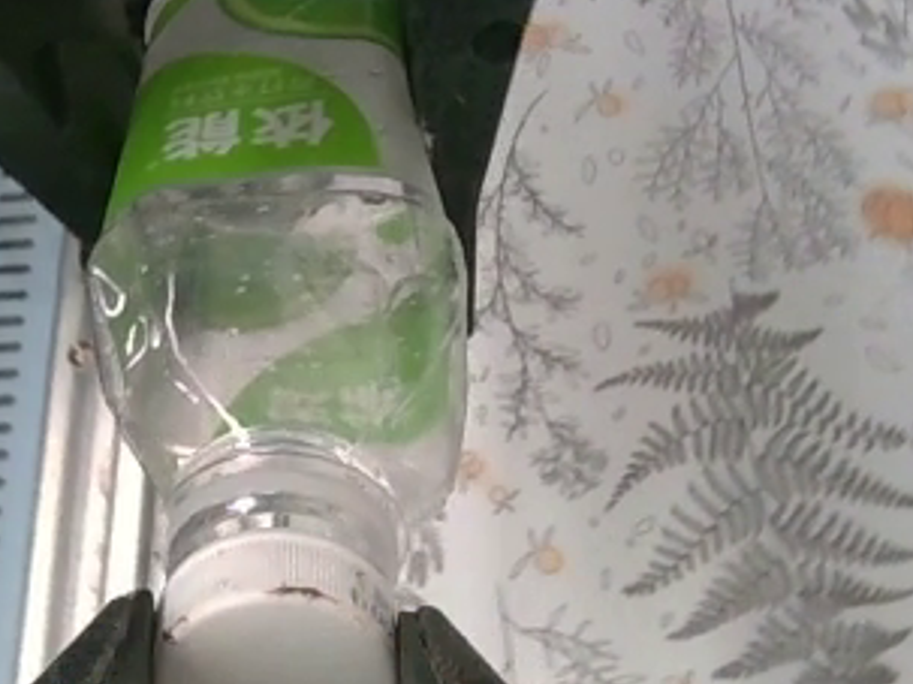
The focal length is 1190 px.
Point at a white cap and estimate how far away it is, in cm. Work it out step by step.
Pixel: (275, 622)
Opposite edges: (158, 652), (393, 652)
Size in pixels = 393 − 158 = 235 px
True size ≈ 2.7 cm
Depth = focal length × true size ÷ size in pixels = 1190 × 2.7 ÷ 235 = 13.7 cm
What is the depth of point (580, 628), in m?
0.385
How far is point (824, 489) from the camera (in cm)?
38.6
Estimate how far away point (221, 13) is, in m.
0.198
